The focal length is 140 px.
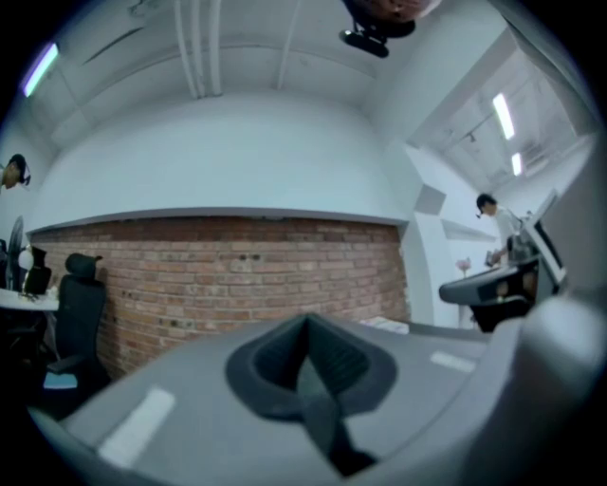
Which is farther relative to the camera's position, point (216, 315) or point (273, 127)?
point (273, 127)

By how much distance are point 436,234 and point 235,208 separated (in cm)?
141.0

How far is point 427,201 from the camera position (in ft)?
2.859

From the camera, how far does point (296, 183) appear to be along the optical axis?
76.3 cm

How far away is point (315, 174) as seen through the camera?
0.820m

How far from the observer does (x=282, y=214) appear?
0.762 metres

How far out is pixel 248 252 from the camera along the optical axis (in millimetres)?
731

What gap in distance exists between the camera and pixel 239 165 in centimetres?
71.5

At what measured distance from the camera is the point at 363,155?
102.7 centimetres

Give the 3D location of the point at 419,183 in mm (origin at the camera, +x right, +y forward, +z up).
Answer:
(816, 804, 427)

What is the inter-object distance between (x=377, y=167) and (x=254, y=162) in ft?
3.103

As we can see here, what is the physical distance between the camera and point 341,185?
2.772ft

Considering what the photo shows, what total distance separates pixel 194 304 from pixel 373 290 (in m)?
1.027

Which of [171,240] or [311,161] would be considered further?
[311,161]

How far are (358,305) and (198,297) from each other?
0.883 meters

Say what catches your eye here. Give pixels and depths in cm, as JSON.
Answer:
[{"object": "brick wall", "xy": [237, 276], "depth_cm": 68.2}]

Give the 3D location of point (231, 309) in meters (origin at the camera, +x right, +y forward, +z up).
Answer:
(-0.361, 0.628, -0.329)

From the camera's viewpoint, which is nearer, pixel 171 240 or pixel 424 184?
pixel 171 240
